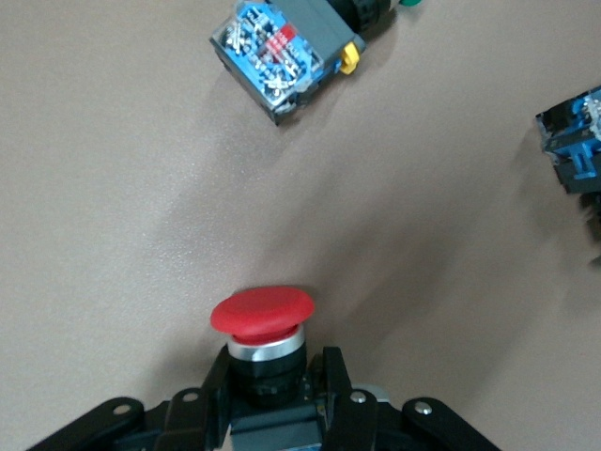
Can you tell how far the red button at (264, 315) is from the camera? Roughly is fine. Write numbers in words.
Answer: five inches
